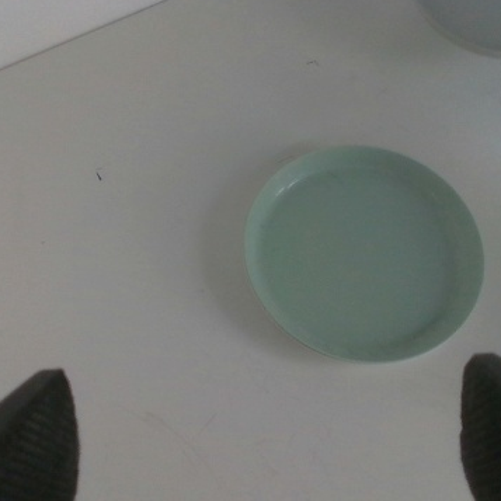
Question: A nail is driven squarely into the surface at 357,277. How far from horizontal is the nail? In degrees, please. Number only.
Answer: 80

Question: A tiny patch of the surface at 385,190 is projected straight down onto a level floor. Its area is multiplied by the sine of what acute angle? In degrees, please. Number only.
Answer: 73

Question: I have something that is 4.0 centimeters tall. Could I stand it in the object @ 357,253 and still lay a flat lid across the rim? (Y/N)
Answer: N

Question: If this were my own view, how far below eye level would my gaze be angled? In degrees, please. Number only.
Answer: 62

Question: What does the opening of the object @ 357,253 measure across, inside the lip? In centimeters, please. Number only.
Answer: 18.0

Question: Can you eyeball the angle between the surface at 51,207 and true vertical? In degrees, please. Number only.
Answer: 90

